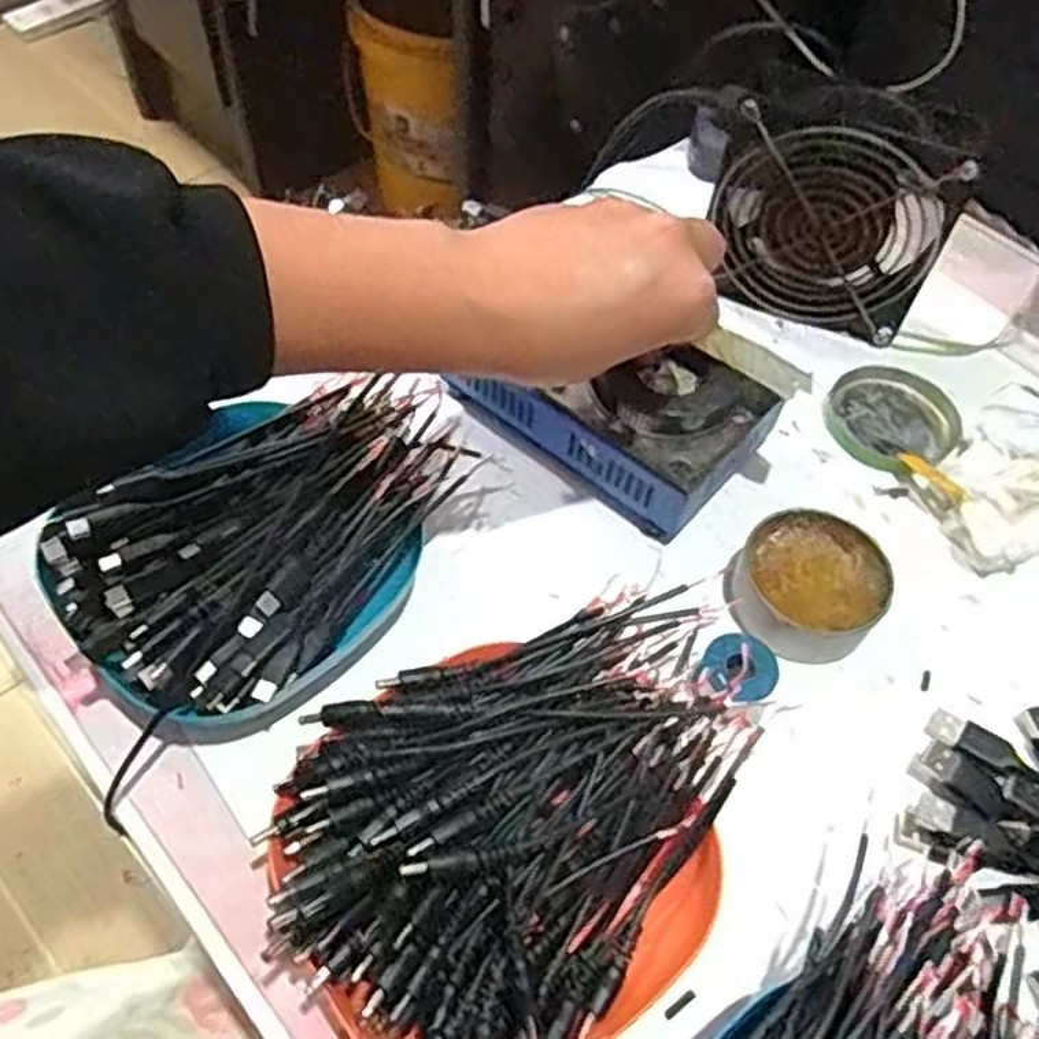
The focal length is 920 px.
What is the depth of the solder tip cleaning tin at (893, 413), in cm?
48.5
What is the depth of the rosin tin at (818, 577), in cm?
40.8
